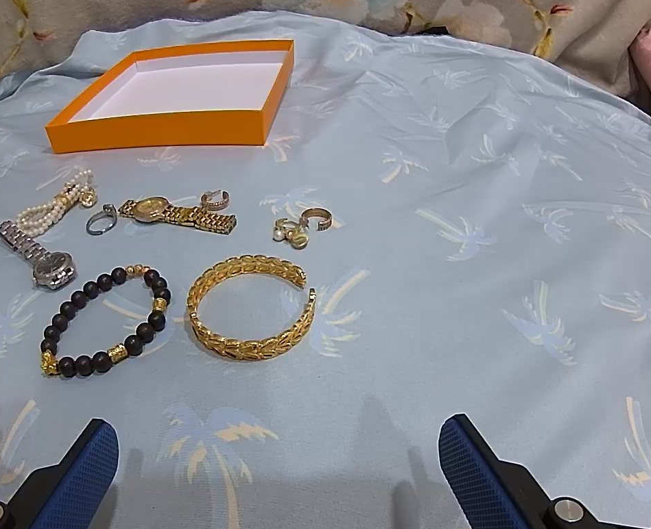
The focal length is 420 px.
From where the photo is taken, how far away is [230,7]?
52.2cm

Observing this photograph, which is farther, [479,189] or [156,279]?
[479,189]

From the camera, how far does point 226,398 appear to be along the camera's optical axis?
0.492ft

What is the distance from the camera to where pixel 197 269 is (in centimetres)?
20.7

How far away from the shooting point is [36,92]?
0.458 metres

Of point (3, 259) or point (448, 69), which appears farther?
point (448, 69)

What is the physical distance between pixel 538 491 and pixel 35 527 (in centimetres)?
10.4

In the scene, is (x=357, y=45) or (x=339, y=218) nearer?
(x=339, y=218)

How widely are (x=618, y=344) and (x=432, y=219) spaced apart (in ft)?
0.424

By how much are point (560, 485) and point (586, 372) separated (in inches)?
2.38

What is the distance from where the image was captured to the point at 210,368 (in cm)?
16.1

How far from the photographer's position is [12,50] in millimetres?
482

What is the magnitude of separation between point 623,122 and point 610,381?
0.513 metres

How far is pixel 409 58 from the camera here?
0.475 metres

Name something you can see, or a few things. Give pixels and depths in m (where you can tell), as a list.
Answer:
- bracelets (253,315)
- blue sheet (482,259): 0.224 m

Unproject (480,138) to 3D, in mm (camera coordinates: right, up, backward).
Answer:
(137, 112, -345)

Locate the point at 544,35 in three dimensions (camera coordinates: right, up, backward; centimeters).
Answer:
(35.1, 36.7, -53.6)

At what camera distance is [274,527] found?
114mm
